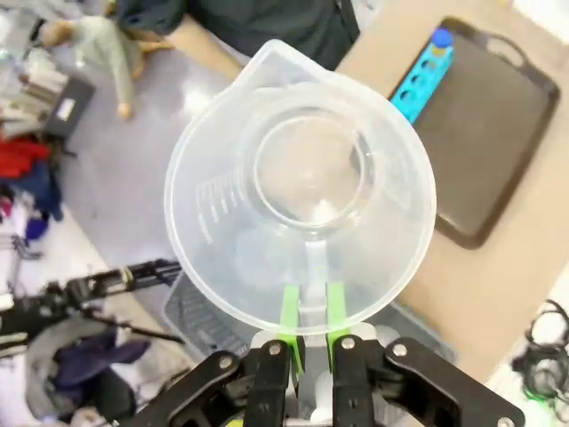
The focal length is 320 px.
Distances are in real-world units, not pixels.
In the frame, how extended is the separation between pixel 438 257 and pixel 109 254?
2135mm

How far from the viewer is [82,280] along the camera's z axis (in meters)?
0.951

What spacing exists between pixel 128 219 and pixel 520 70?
2.146 meters

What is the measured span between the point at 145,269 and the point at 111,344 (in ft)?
1.668

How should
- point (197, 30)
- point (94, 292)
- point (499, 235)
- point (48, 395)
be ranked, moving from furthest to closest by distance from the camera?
point (48, 395), point (94, 292), point (197, 30), point (499, 235)

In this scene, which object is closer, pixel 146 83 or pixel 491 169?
pixel 491 169

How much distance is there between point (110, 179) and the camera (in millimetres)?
2051

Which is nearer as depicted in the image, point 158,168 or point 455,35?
point 455,35

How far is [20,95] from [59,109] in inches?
15.22

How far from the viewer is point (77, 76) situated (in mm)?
2079

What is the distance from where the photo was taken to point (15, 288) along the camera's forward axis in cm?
257.3

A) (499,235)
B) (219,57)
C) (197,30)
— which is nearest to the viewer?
(499,235)

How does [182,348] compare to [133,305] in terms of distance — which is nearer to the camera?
[182,348]

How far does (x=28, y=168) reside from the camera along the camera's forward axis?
188.6cm

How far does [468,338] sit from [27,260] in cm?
349.7

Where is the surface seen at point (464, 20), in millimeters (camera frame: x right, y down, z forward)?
(374, -415, 514)

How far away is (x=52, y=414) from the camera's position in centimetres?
120.3

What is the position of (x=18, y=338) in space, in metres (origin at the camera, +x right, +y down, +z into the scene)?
(-1.510, 0.675, 1.267)

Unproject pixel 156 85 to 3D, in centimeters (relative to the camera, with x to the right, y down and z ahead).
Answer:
(-88.6, -90.0, 194.6)

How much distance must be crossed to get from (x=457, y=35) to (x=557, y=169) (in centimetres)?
33.3

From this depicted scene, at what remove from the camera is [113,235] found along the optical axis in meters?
2.019

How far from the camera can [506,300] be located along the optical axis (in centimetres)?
47.9

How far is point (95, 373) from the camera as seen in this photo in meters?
1.395
